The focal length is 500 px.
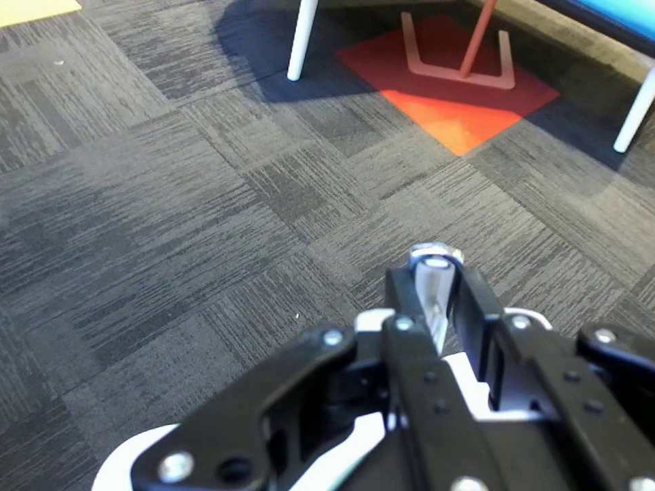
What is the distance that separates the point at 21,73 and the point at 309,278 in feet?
3.612

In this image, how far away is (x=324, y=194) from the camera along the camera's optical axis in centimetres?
143.8

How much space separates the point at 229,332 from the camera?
3.722 feet

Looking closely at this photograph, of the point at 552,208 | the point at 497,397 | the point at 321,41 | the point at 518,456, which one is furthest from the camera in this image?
the point at 321,41

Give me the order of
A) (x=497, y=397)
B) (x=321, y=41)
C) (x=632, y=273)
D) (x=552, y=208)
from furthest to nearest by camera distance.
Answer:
(x=321, y=41) > (x=552, y=208) > (x=632, y=273) > (x=497, y=397)

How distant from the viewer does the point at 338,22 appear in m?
2.004

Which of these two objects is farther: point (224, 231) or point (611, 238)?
point (611, 238)

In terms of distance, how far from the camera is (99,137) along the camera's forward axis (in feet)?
4.697

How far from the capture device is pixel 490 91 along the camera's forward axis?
1882 mm

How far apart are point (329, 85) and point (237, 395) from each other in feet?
5.753

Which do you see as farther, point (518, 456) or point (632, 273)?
point (632, 273)

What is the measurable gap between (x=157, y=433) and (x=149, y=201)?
3.448 feet

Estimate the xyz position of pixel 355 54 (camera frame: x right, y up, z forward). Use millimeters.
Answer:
(107, 718, 1887)

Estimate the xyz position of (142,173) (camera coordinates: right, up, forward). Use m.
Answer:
(-0.501, 0.196, 1.378)

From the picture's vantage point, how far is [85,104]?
59.12 inches

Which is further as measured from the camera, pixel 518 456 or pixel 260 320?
pixel 260 320

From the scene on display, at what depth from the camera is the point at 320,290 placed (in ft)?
4.057

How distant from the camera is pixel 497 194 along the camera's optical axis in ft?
5.089

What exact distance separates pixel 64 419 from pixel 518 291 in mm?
1102

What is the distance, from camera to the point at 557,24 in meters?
2.267

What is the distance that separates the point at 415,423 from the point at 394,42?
208.7cm

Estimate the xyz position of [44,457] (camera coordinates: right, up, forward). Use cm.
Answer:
(-52.0, -38.9, 93.4)
